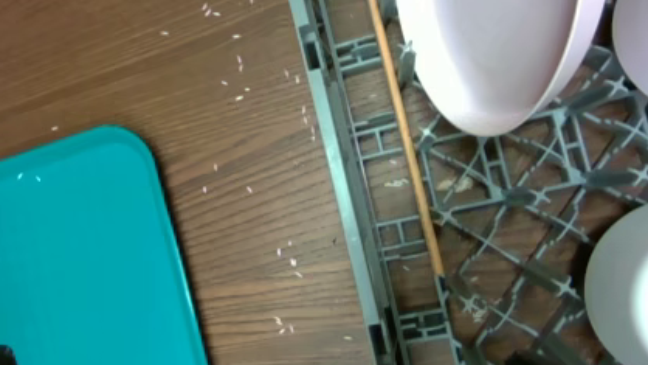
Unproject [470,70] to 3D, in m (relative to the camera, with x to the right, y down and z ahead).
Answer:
(0.090, -0.070, 0.329)

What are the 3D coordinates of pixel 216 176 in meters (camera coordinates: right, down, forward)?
(-0.094, -0.005, 0.429)

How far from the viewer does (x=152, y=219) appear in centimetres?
43.4

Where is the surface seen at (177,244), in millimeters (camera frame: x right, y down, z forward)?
(-127, 54, 421)

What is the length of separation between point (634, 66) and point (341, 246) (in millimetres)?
227

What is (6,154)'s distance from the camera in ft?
1.512

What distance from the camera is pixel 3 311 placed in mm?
454

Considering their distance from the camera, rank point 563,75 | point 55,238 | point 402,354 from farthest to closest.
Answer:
1. point 55,238
2. point 402,354
3. point 563,75

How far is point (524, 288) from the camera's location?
38.8 cm

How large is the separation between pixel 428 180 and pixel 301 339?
0.538 ft

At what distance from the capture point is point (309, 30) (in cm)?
32.1

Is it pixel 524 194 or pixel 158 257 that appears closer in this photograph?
pixel 524 194

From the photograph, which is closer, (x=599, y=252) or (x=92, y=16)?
(x=599, y=252)

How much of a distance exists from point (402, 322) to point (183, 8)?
0.322 meters

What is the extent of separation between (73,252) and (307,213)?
0.739 ft

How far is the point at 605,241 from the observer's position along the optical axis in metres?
0.334

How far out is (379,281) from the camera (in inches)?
13.65

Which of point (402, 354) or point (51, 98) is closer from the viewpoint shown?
point (402, 354)

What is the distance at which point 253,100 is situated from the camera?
0.426m

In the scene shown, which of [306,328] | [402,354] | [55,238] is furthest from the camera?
[55,238]

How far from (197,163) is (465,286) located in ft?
0.784

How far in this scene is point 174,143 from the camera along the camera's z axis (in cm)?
43.6

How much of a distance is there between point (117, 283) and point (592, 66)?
16.31 inches
